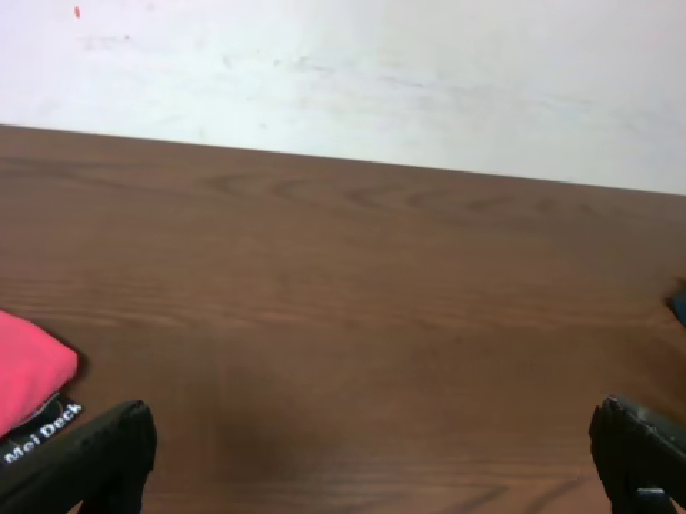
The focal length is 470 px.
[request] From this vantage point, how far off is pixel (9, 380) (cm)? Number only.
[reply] 35.7
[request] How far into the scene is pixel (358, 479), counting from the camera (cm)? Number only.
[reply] 39.2
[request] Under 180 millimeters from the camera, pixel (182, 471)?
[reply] no
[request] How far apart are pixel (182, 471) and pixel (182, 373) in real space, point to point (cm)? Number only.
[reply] 9.3
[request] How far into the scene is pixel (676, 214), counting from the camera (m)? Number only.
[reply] 0.857
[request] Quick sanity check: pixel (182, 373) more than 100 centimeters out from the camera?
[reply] no
